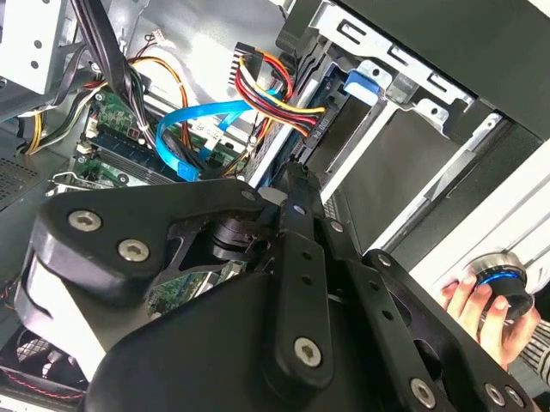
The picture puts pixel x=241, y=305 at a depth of 7.4 cm.
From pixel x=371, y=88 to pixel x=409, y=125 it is 12.5 cm.
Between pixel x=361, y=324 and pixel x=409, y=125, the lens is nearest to pixel x=361, y=324.
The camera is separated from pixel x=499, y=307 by 36.8 cm.
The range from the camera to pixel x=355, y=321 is 8.6 cm.
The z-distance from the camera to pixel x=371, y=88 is 15.9 cm.
